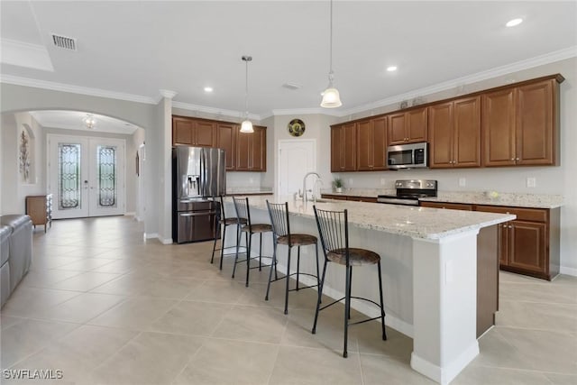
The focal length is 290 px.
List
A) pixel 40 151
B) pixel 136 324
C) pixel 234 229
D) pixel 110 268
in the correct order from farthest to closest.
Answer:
1. pixel 40 151
2. pixel 234 229
3. pixel 110 268
4. pixel 136 324

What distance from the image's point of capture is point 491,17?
2750mm

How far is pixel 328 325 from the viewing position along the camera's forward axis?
7.54ft

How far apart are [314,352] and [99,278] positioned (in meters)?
2.81

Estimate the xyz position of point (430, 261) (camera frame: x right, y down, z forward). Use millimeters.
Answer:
(808, 390, 1627)

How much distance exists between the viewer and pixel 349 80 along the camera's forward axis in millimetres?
4477

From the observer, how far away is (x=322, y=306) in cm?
265

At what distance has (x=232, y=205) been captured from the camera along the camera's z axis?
14.6 ft

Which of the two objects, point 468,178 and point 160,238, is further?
point 160,238

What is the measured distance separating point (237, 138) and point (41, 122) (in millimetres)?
5736

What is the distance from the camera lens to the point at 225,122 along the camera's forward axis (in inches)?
240

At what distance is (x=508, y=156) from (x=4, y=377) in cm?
519

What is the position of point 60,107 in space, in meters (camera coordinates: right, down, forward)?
(-3.69, -1.37, 4.63)

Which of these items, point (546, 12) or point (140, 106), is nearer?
point (546, 12)

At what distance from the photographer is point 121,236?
5812 millimetres

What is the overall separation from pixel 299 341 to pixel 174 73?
3911 millimetres

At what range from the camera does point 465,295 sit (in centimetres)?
180

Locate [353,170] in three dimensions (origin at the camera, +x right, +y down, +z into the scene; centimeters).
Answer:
(132, -44, 579)

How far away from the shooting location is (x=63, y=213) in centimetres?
830

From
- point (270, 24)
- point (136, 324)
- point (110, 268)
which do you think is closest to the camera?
point (136, 324)

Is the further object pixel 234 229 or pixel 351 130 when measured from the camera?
pixel 351 130

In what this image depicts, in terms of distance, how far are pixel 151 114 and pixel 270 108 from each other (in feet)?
7.79

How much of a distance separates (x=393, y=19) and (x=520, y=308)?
295 centimetres
